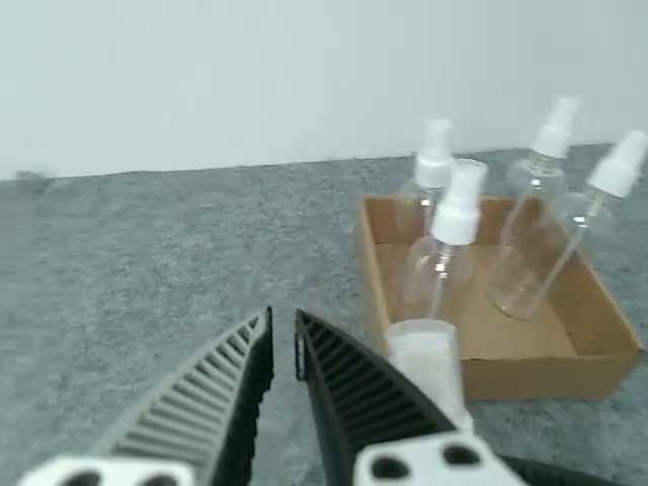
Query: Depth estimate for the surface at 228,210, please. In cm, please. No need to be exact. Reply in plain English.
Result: From the viewpoint of this photo, the surface at 228,210 is 43 cm away.
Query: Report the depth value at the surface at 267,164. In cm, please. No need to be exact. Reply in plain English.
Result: The estimated depth of the surface at 267,164 from the camera is 49 cm.
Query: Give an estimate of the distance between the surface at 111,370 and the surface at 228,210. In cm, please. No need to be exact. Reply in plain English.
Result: The 3D distance between the surface at 111,370 and the surface at 228,210 comes to 18 cm.
